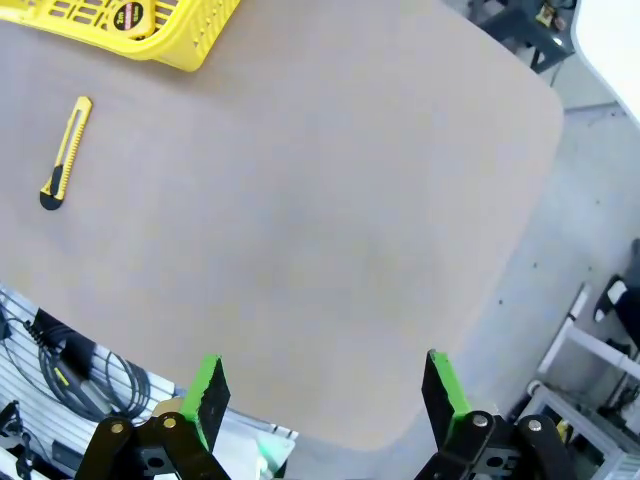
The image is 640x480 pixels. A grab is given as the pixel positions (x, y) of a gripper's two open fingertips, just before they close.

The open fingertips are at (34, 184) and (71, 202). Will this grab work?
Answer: No

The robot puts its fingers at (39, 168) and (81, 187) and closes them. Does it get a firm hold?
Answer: Yes

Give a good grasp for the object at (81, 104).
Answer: [[55, 148], [80, 162]]

